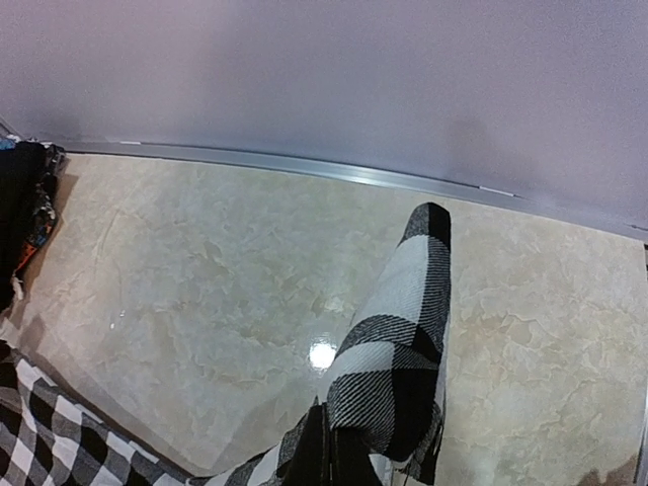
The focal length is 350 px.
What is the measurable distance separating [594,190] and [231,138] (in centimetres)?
42.8

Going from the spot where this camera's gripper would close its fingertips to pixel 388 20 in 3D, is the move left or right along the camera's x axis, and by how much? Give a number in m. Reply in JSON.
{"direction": "right", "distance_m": 0.044}

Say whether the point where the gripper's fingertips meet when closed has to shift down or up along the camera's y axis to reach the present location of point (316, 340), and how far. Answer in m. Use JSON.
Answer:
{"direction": "down", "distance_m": 0.039}

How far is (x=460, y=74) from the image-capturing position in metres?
0.238

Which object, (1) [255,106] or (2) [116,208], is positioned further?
(2) [116,208]

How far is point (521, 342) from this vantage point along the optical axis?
28.7 centimetres

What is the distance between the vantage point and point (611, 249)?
1.011ft

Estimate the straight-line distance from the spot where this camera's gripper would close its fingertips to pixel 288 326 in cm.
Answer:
23.4

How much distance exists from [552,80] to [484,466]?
1.098 feet

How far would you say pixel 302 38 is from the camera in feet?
0.808

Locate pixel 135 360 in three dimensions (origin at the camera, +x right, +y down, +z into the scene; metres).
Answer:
(-0.208, 0.130, 0.322)

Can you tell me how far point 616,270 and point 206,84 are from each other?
19.55 inches

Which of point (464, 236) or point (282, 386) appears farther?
point (464, 236)

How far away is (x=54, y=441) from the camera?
274 mm

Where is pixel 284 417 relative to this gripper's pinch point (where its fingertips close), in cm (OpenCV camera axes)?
(-4.0, 10.8, 19.5)

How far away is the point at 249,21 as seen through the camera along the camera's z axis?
23.8cm

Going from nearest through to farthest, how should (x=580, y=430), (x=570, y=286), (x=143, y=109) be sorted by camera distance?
(x=580, y=430)
(x=570, y=286)
(x=143, y=109)

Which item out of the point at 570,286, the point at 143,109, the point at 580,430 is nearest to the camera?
the point at 580,430

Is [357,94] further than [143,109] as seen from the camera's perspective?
No

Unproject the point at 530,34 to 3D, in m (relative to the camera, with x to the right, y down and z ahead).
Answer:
(0.144, -0.146, 0.184)

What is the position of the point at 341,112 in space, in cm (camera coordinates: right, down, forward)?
(1.5, -12.4, 31.8)

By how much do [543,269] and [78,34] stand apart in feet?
1.849

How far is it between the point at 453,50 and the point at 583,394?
340 millimetres

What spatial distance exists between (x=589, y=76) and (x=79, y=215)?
60.8 centimetres

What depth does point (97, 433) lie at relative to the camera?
0.272m

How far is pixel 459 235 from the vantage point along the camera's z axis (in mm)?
338

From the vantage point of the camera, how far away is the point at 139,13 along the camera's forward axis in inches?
9.38
